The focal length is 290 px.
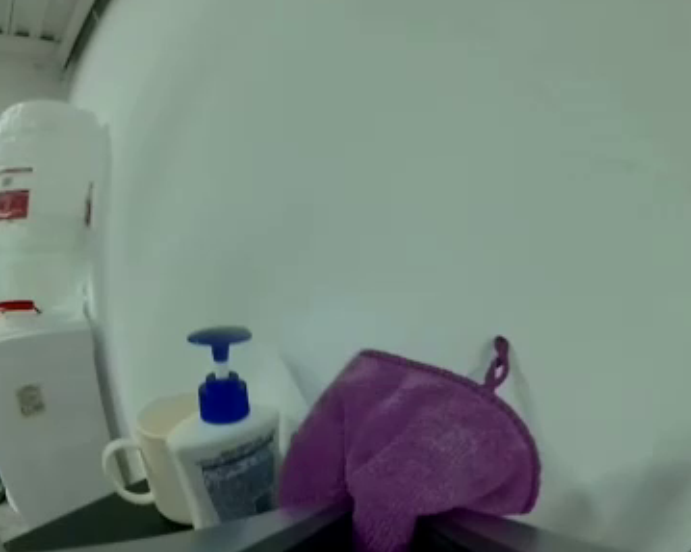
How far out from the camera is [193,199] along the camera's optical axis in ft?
0.911

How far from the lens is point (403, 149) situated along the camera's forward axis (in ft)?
0.502

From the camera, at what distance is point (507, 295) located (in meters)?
0.119

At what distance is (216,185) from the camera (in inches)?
9.98

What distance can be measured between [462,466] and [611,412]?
0.079 metres

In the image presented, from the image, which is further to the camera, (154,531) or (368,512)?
(154,531)

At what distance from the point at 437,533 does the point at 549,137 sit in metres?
0.162

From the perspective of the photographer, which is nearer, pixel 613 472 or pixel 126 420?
pixel 613 472

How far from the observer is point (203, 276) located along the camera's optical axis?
262mm

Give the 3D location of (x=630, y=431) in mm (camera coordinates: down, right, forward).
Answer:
(60, 125, 79)

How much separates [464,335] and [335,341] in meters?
0.077

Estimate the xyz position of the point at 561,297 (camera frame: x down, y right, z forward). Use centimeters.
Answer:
(0.5, 9.1, 10.6)

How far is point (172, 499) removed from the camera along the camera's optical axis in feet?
0.538

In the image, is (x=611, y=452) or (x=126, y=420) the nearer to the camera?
(x=611, y=452)

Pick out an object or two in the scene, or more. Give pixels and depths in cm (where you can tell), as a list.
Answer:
- soap dispenser (222,441): 14.7 cm
- cup (151,441): 16.8 cm
- purple cloth (414,441)

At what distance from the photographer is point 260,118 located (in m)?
0.223

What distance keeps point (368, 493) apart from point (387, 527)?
0.54 inches

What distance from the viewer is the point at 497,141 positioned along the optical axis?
12.6 centimetres
